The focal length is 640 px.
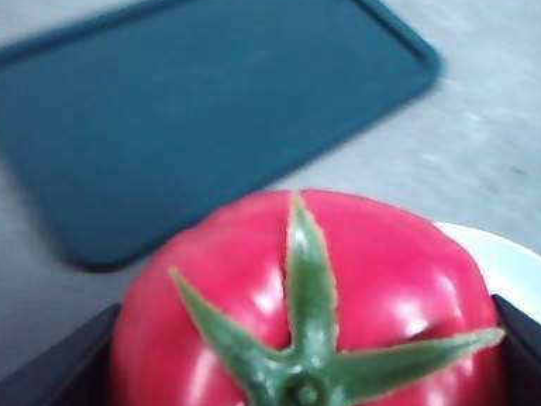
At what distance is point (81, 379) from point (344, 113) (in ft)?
1.012

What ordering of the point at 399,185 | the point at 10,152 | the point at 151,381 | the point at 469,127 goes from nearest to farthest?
the point at 151,381, the point at 10,152, the point at 399,185, the point at 469,127

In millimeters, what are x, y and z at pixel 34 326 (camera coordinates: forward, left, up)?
(296, 104, -54)

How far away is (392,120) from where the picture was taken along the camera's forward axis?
0.393 m

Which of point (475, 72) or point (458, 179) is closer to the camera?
point (458, 179)

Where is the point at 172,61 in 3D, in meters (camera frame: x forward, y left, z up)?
(0.395, 0.060, 0.088)

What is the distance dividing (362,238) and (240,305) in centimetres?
2.3

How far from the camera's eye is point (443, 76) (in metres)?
0.421

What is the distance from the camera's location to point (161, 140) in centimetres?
35.8

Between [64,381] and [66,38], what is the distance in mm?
337

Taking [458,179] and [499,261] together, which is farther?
[458,179]

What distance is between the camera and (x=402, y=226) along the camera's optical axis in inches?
4.31

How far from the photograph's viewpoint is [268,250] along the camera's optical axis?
0.100 metres

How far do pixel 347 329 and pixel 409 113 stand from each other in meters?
0.324

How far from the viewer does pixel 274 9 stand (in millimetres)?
434

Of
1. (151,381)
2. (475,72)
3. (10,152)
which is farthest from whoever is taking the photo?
(475,72)

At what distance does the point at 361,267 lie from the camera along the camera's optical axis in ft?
0.324

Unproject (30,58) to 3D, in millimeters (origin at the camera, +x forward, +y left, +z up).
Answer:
(383, 141, 85)

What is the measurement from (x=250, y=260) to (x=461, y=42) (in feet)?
1.283

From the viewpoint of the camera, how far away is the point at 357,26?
43.5 centimetres

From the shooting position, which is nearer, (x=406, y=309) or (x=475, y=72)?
(x=406, y=309)

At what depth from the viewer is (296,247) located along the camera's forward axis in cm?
9.7

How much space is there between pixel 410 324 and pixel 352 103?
308 millimetres
